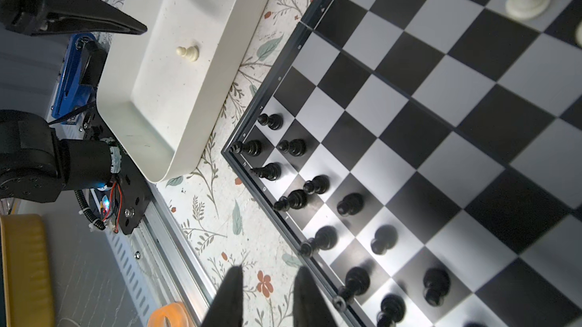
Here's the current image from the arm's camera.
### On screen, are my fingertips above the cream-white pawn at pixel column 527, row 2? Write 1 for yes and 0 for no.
0.

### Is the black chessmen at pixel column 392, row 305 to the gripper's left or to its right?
Hmm, right.

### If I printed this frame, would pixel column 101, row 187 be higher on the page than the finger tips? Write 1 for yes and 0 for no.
1.

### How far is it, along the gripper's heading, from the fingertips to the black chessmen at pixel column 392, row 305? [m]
That'd be 0.031m.

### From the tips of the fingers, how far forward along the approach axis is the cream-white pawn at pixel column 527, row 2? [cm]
7.3cm from the fingertips.

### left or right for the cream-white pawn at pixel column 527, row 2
Confirmed: right.

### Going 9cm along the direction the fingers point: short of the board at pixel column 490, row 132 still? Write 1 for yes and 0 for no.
0

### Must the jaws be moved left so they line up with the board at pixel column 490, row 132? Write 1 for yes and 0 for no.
0

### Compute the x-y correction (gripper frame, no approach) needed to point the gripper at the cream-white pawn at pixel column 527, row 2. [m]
It's 0.122m to the right and 0.081m up.

